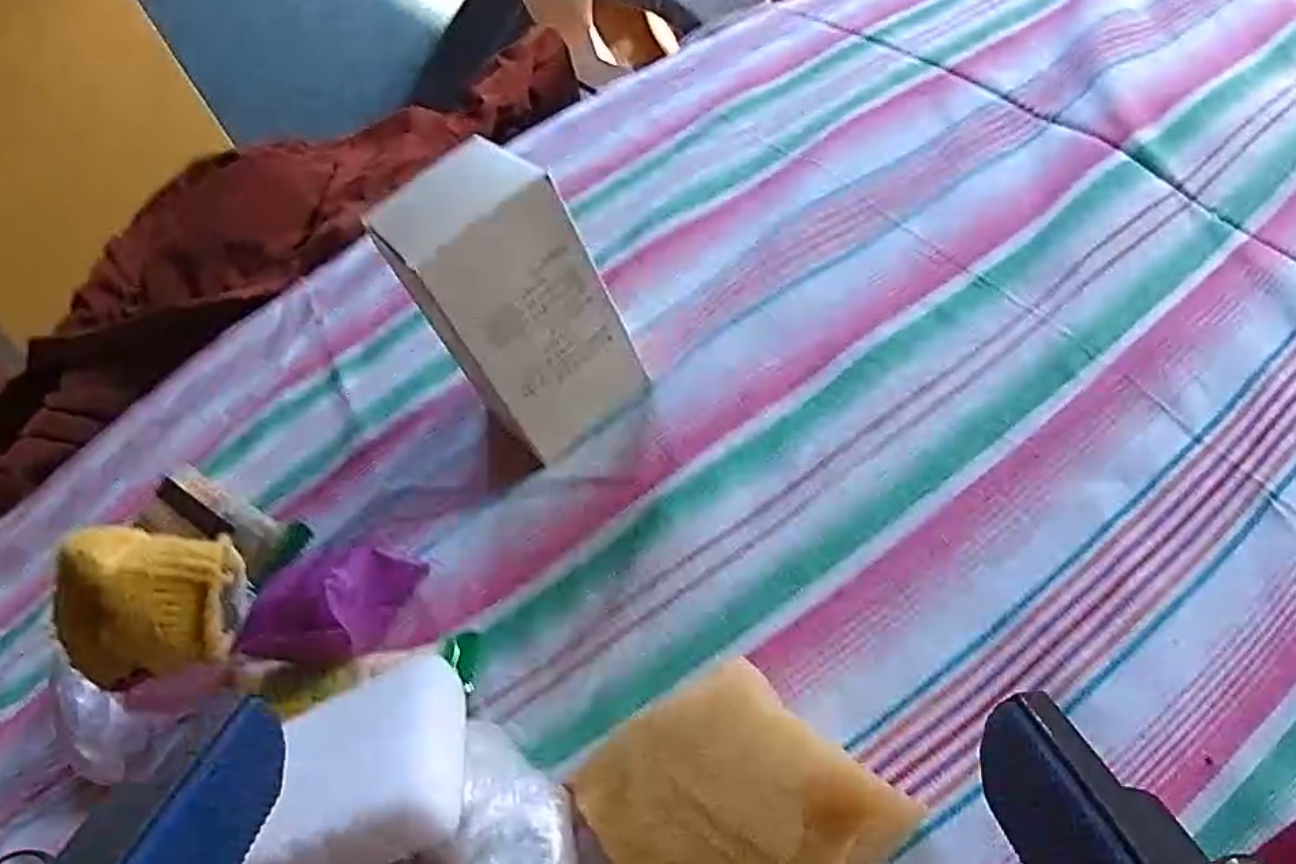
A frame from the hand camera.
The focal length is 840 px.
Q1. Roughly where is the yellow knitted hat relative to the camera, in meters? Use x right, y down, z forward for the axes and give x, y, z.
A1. [-0.143, 0.046, 0.215]

